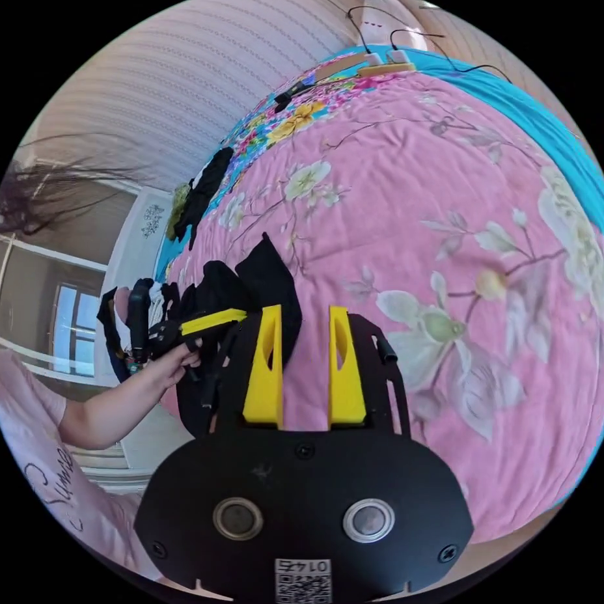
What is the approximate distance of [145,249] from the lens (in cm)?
158.4

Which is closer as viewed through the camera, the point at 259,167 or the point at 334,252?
the point at 334,252

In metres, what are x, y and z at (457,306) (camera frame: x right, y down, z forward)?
(0.173, 0.004, 0.158)

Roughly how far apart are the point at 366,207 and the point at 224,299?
0.38 m

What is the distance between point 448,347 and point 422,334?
1.35 inches

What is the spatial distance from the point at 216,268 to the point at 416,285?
19.40 inches

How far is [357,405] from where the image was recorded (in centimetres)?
6.0

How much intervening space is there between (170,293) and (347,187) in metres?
1.07

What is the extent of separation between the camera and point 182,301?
676 mm

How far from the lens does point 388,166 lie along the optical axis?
23.9 centimetres

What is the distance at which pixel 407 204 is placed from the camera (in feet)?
0.71

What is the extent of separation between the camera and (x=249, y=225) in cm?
45.5

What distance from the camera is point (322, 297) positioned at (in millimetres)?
277

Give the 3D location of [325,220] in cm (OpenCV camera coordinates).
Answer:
(4.0, -14.2, 30.1)

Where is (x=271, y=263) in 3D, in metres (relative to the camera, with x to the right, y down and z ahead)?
(-0.063, -0.078, 0.364)

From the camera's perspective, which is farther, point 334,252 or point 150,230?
point 150,230

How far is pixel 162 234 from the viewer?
5.633 ft

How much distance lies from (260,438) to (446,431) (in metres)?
0.21

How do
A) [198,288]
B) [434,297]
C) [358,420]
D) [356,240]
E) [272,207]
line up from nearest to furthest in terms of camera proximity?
[358,420] → [434,297] → [356,240] → [272,207] → [198,288]

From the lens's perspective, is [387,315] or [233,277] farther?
[233,277]

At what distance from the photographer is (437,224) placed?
0.19 metres

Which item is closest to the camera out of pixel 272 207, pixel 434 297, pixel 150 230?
pixel 434 297

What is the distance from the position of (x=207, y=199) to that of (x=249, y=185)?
552mm
